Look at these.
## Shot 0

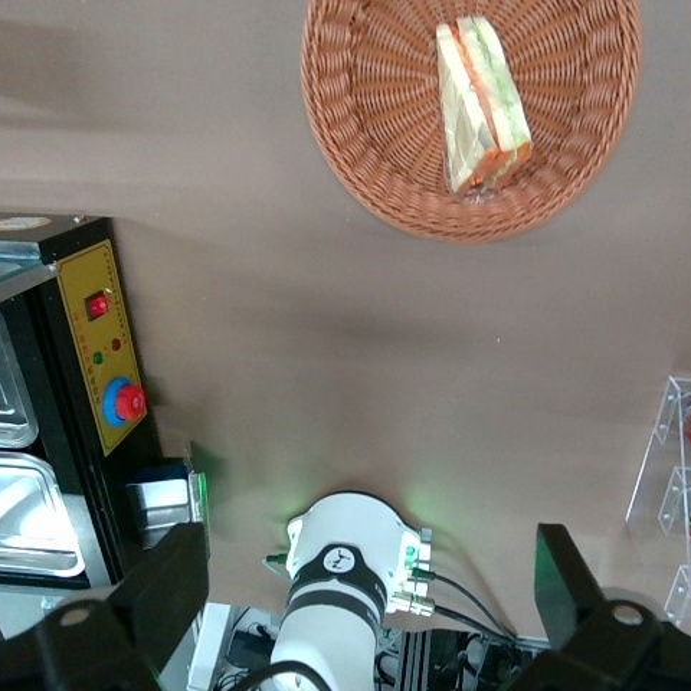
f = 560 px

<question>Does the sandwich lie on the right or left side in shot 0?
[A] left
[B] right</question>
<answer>B</answer>
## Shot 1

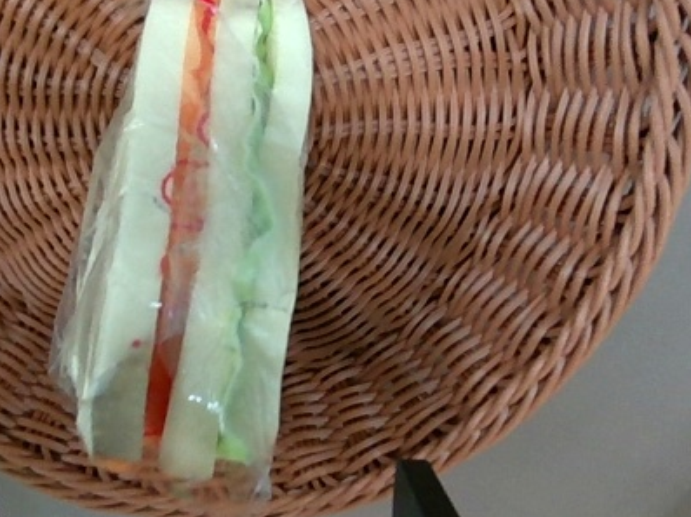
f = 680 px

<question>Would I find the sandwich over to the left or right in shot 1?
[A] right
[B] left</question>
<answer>B</answer>
